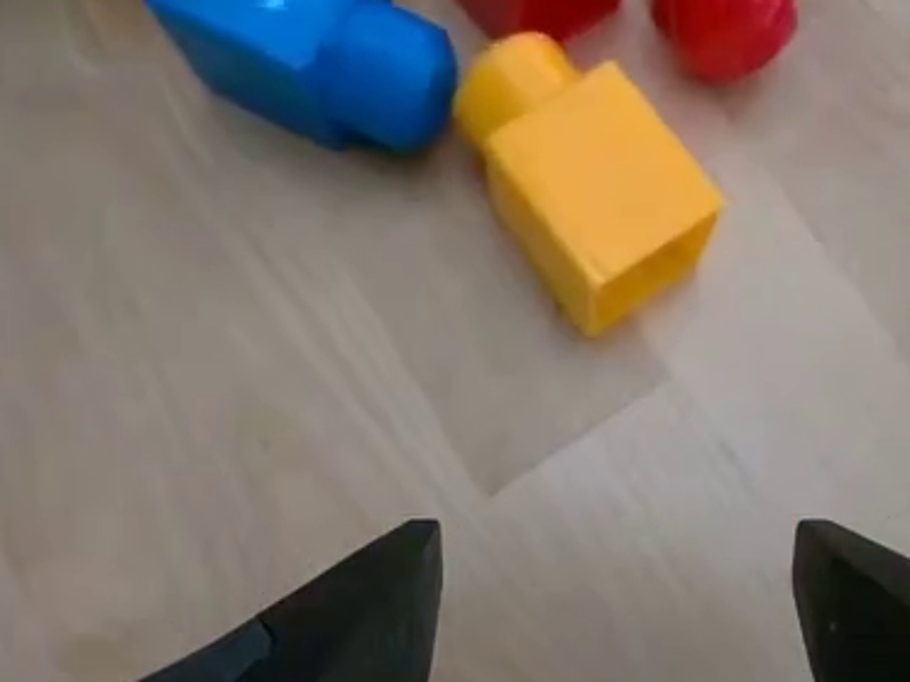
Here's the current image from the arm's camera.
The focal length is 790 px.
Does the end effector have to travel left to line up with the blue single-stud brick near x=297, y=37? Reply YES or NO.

YES

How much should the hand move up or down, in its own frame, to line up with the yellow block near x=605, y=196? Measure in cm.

Shift 4 cm up.

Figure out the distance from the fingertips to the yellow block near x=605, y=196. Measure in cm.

Close to 7 cm.

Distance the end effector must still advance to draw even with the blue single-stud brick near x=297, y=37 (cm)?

About 8 cm, forward only.

